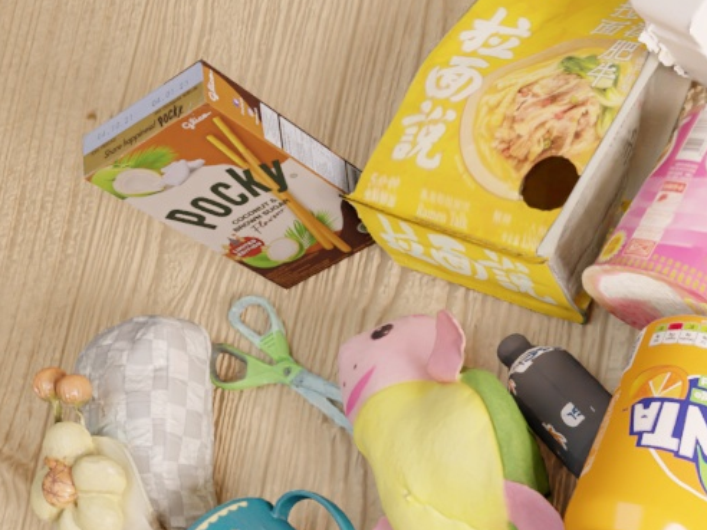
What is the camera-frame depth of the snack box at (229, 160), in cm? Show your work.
Edge pixels: (125, 108), (363, 248)
Physical span across the line of sight ≈ 17.8 cm
Apparent span = √((363 - 125)² + (248 - 108)²) = 276 px
Focal length ≈ 1320 px
Distance from the camera = focal length · physical span / apparent span = 1320 · 17.8 / 276 = 85.1 cm
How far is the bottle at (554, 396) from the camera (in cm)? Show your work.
Edge pixels: (502, 340), (595, 439)
Physical span across the line of sight ≈ 7.8 cm
Apparent span = √((595 - 502)² + (439 - 340)²) = 136 px
Distance from the camera = focal length · physical span / apparent span = 1320 · 7.8 / 136 = 75.7 cm
